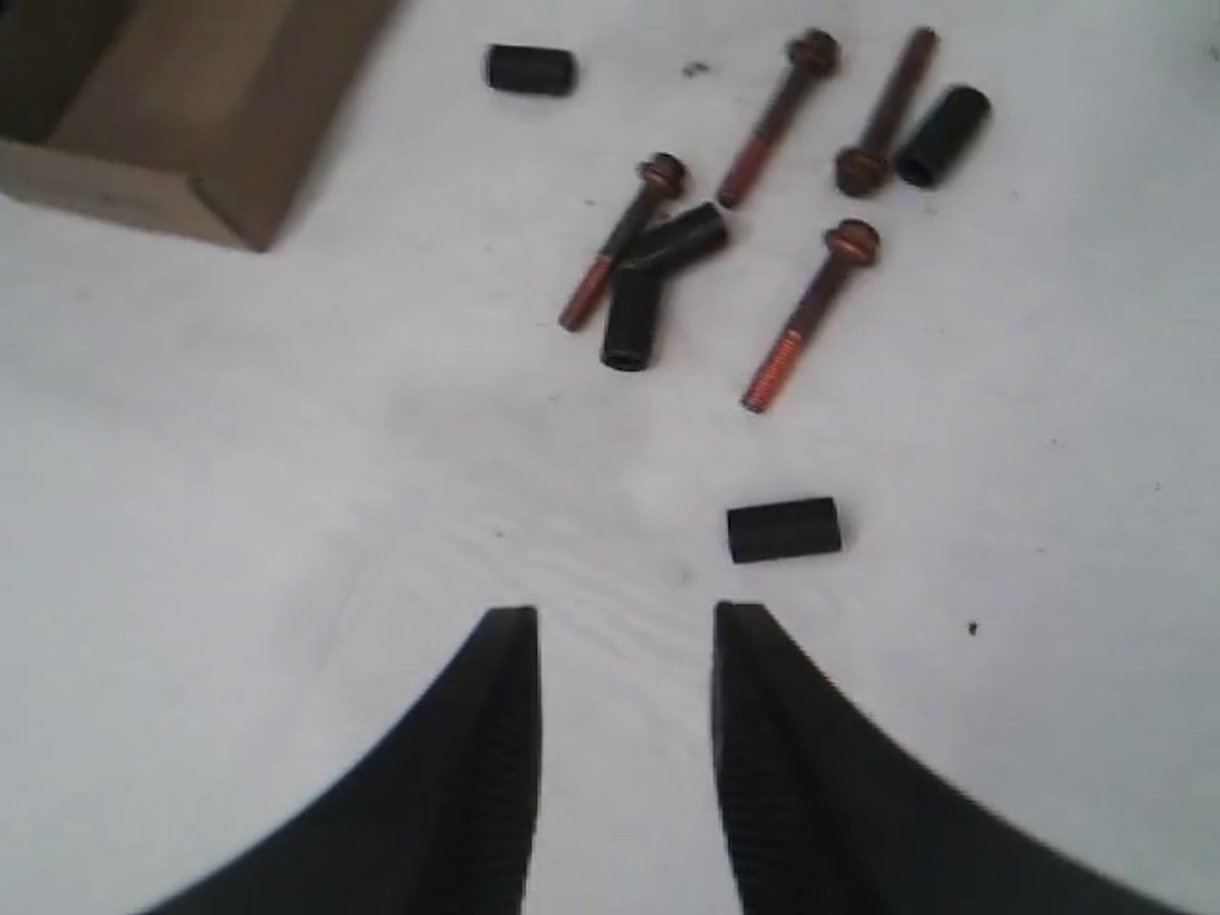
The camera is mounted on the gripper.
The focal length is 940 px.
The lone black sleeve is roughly 1.8 centimetres across.
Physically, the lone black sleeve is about 3.4 centimetres in length.
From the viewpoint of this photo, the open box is 42.5 centimetres away.
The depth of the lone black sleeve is 29.4 centimetres.
